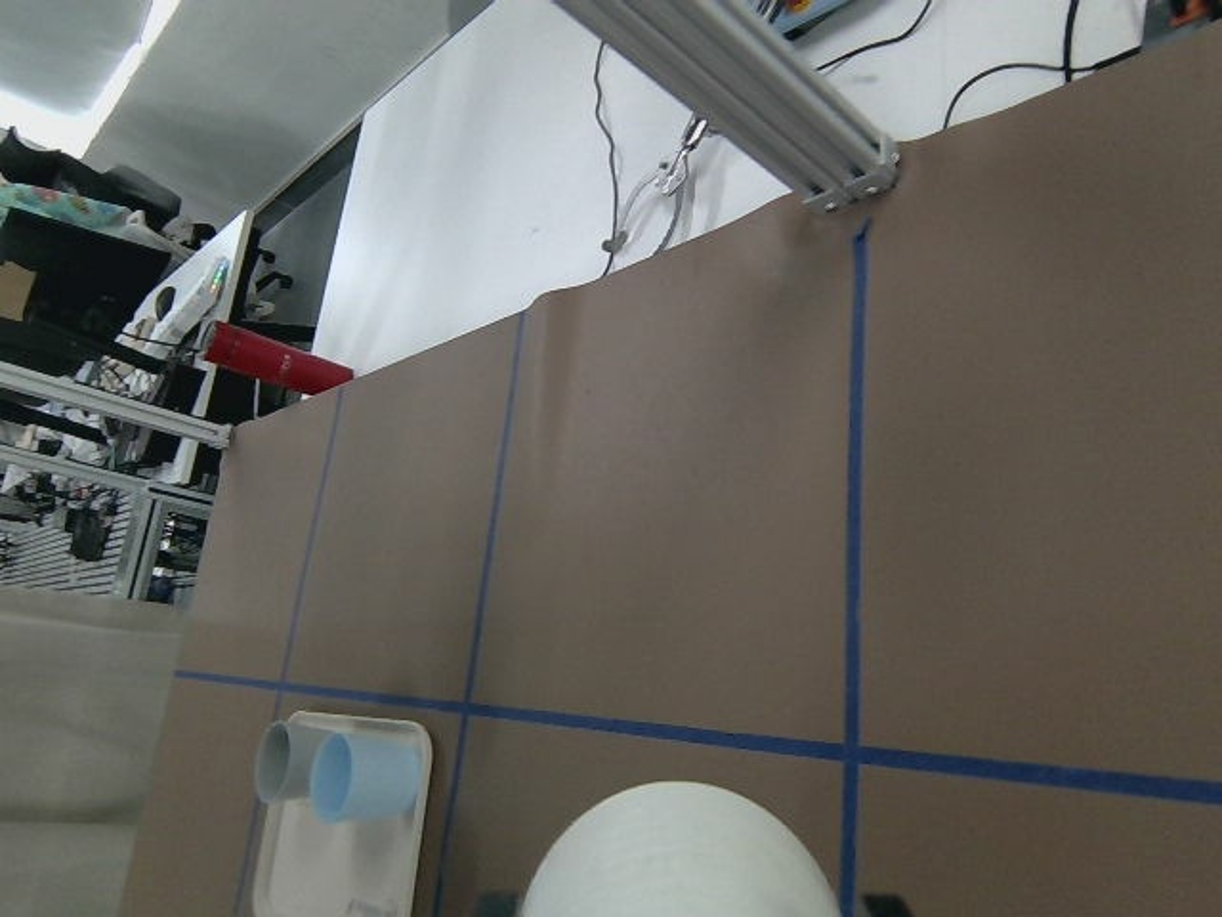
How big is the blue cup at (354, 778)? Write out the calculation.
True span ~ 9.9 cm
Edges: (312, 778), (421, 778)
Span in pixels = 421 - 312 = 109 px
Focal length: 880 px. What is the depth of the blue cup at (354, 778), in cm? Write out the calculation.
Distance = focal length * true span / span in pixels = 880 * 9.9 / 109 = 79.9 cm
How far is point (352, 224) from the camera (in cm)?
162.2
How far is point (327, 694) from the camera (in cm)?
100.4
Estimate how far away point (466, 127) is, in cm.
138.1
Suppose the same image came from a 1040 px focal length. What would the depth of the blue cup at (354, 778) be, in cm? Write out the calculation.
Distance = focal length * true span / span in pixels = 1040 * 9.9 / 109 = 94.5 cm
